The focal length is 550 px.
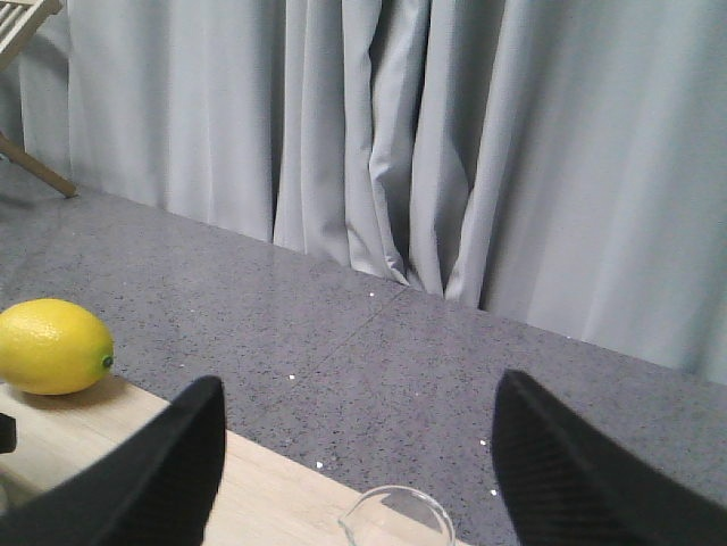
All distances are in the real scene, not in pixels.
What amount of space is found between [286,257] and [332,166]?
0.129 m

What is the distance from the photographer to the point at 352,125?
0.604 meters

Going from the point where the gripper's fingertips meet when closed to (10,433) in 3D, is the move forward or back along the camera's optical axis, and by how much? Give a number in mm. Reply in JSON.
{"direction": "forward", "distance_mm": 179}

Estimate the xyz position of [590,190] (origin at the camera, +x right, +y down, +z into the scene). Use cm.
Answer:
(21.9, -6.9, 55.1)

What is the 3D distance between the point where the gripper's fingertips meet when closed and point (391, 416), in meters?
0.332

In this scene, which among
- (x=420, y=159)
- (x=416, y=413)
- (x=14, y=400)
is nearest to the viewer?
(x=14, y=400)

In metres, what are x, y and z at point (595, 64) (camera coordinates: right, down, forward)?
(0.211, -0.182, 0.519)

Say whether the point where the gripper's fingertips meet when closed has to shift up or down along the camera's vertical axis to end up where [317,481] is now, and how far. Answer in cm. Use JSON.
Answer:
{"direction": "down", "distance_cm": 10.4}

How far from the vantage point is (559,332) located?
0.600 meters

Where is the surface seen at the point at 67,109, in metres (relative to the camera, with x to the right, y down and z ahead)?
(-0.445, -0.224, 0.832)

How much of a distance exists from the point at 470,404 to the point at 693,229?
25.8 cm

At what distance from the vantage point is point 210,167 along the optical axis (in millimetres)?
748

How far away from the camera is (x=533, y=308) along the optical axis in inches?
24.28

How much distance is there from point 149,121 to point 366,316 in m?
0.444

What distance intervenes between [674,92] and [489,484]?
352mm

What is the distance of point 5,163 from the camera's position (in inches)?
37.07

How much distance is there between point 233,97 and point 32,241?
0.964 ft

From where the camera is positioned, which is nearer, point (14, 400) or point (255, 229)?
point (14, 400)

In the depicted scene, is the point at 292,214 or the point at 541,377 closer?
the point at 541,377

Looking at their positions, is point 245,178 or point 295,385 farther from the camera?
point 245,178

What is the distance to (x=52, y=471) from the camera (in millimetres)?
331

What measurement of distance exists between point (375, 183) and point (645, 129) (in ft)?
0.861

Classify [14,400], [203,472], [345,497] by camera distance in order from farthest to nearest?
[14,400], [345,497], [203,472]

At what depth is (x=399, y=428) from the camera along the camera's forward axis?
1.393 feet

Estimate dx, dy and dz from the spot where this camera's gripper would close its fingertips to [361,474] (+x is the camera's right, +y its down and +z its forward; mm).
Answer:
(-5, 113, 261)

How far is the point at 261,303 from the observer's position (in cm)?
58.4

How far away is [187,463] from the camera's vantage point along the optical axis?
0.089 m
